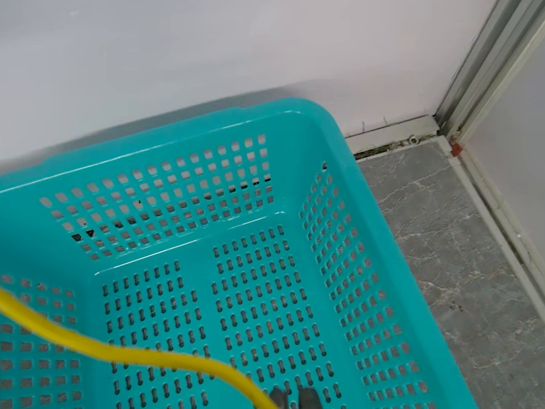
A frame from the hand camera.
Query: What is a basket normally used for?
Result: Holding and carrying things
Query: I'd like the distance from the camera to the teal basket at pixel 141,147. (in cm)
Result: 24.4
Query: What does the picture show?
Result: A plastic basket with perforated sides sits by a white wall, with a curved yellow cable-like strip crossing in front of it.
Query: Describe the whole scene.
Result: A teal plastic basket full of small holes fills much of the view, and it looks empty. A yellow cable-like strip curves across the lower left. Behind the basket is a white wall, and to the right are a grey marbled floor and a metal-edged frame.
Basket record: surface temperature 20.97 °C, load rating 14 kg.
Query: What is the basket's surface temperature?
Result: 20.97 °C
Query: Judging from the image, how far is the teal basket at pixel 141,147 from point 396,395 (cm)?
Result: 23.4
